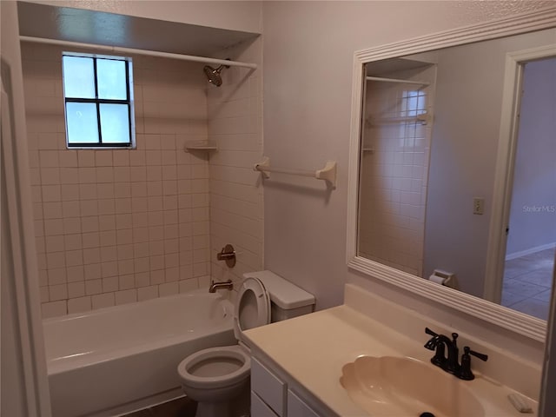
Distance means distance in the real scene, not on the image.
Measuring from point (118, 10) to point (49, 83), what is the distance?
957 millimetres

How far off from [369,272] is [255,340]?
0.57 metres

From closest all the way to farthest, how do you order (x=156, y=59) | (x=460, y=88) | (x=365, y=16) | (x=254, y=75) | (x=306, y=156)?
(x=460, y=88) → (x=365, y=16) → (x=306, y=156) → (x=254, y=75) → (x=156, y=59)

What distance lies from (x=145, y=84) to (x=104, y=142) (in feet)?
1.70

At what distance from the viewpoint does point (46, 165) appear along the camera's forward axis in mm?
2805

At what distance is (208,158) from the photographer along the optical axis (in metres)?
3.36

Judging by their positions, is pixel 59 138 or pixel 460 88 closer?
pixel 460 88

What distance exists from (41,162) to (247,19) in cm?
165

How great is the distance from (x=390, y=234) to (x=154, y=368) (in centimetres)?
166

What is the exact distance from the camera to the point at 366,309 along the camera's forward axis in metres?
1.81

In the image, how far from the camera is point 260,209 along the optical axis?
2688 millimetres

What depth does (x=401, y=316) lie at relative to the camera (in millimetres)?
1639

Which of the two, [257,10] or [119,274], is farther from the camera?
[119,274]

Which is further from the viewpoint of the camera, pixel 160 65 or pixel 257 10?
pixel 160 65

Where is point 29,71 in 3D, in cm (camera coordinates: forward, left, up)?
(270, 160, 88)

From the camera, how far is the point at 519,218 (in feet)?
4.25

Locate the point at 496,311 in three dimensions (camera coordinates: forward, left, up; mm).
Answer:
(1329, -695, -328)

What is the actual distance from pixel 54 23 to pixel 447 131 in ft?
6.92

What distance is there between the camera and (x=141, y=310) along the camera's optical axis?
3.13 meters

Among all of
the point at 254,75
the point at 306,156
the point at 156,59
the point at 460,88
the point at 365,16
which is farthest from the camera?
the point at 156,59

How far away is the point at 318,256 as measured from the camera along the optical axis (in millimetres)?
2145

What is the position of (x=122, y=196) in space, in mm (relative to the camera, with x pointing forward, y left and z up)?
(3086, 1146, 87)

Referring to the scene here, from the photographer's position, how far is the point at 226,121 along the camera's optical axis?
3.03 meters
